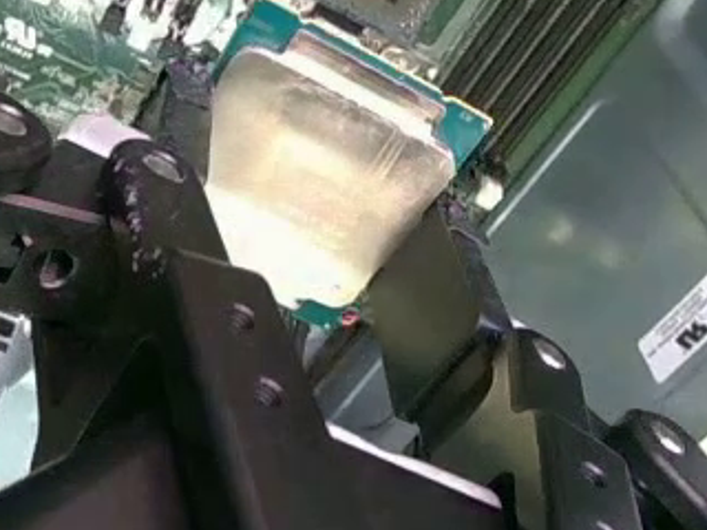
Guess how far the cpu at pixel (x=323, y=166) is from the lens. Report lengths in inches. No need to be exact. About 6 in.
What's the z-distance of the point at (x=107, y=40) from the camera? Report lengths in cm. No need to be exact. The depth is 29 cm.
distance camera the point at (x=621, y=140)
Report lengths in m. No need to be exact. About 0.29 m from the camera.
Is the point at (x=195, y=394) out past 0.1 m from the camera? no
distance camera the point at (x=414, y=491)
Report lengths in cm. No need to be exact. I'd say 9 cm.
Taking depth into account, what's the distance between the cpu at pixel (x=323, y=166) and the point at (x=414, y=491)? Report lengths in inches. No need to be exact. The distance is about 3 in.
